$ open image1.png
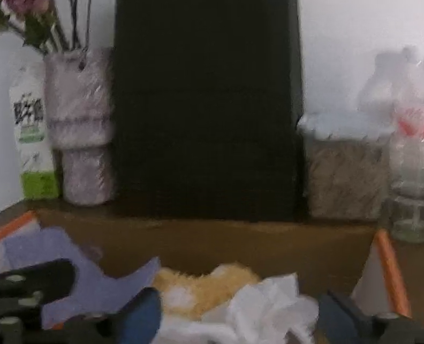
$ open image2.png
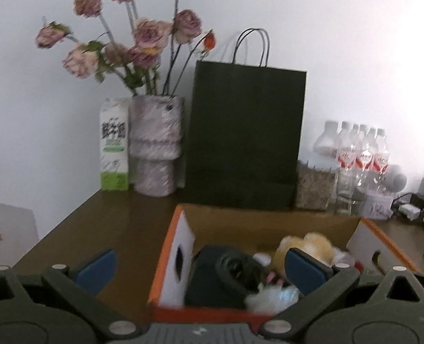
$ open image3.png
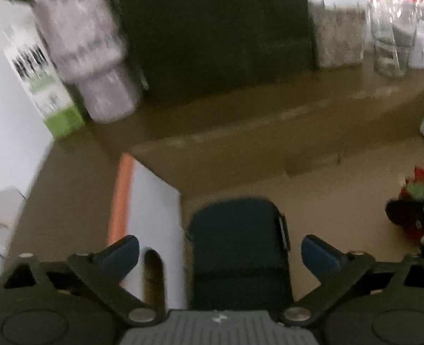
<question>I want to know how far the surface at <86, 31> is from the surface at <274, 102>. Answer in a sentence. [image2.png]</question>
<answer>In the real scene, the surface at <86, 31> and the surface at <274, 102> are separated by 56.7 cm, point to point.</answer>
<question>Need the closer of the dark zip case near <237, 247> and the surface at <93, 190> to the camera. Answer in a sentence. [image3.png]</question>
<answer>When the dark zip case near <237, 247> and the surface at <93, 190> are compared by distance to the camera, the closer is the dark zip case near <237, 247>.</answer>
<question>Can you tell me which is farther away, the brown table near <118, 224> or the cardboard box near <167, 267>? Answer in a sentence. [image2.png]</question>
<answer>From the camera's viewpoint, the farther of the brown table near <118, 224> and the cardboard box near <167, 267> is the brown table.</answer>
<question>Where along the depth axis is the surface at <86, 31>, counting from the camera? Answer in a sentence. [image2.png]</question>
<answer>The distance between the lens and the surface at <86, 31> is 63.2 cm.</answer>
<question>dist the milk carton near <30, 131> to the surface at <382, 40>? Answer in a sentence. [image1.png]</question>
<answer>distance from the milk carton near <30, 131> to the surface at <382, 40> is roughly 57.8 cm</answer>
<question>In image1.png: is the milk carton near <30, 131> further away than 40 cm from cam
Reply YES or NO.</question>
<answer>YES</answer>
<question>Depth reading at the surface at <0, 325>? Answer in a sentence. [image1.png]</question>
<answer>The camera's distance to the surface at <0, 325> comes out to 7.8 cm.</answer>
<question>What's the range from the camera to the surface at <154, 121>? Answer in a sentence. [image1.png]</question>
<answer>From the look of it, the surface at <154, 121> is 53.6 cm from the camera.</answer>
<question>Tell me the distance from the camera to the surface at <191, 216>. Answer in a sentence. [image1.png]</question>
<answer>Measured from the camera, the surface at <191, 216> is 55.0 cm away.</answer>
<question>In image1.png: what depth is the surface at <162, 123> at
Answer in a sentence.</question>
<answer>From where the picture was taken, the surface at <162, 123> is about 53.3 cm away.</answer>
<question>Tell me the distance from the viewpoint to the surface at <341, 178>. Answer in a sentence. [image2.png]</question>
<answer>The surface at <341, 178> is at a depth of 63.1 cm.</answer>
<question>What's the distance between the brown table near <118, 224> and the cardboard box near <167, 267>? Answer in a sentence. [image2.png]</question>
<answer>The 3D distance between the brown table near <118, 224> and the cardboard box near <167, 267> comes to 25.3 cm.</answer>
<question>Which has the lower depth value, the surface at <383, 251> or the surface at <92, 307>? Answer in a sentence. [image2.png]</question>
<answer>Between the surface at <92, 307> and the surface at <383, 251>, the nearer to the camera turns out to be the surface at <92, 307>.</answer>
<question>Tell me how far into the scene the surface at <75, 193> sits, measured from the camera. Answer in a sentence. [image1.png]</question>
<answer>The depth of the surface at <75, 193> is 62.0 cm.</answer>
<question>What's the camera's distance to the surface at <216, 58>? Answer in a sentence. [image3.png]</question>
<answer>The camera is separated from the surface at <216, 58> by 36.2 cm.</answer>
